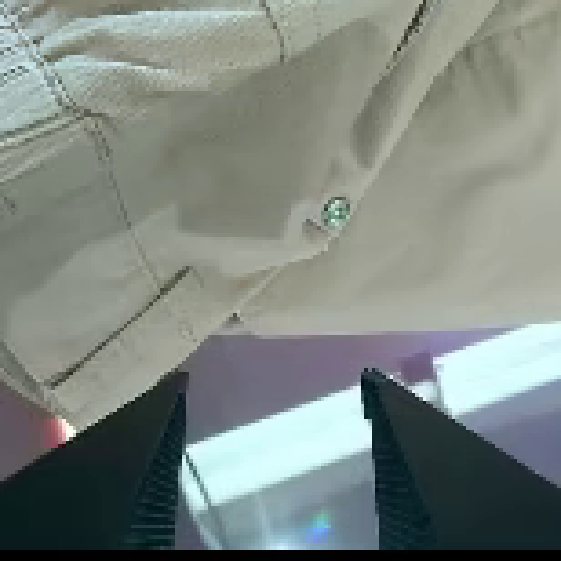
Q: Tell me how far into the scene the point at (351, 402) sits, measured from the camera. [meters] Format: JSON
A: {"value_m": 0.322}
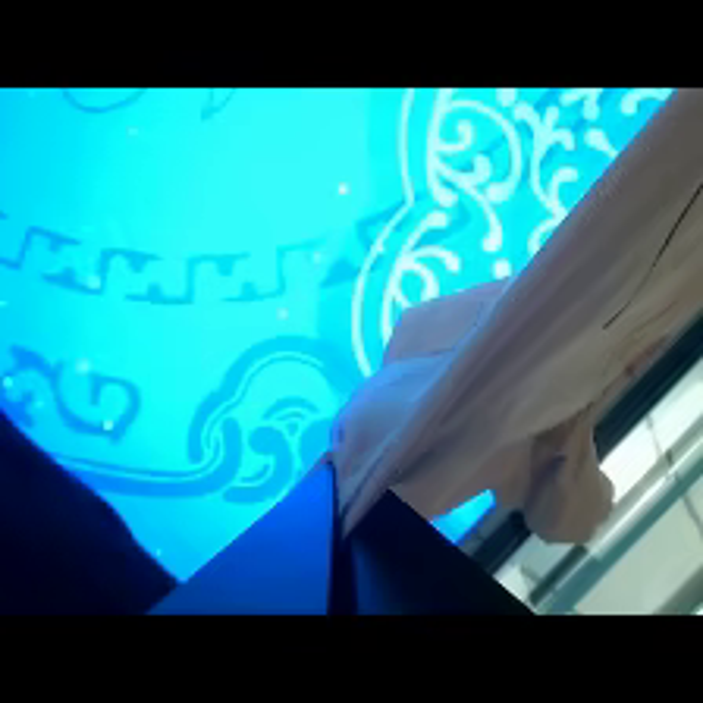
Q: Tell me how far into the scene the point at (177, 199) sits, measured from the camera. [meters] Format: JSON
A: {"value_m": 0.538}
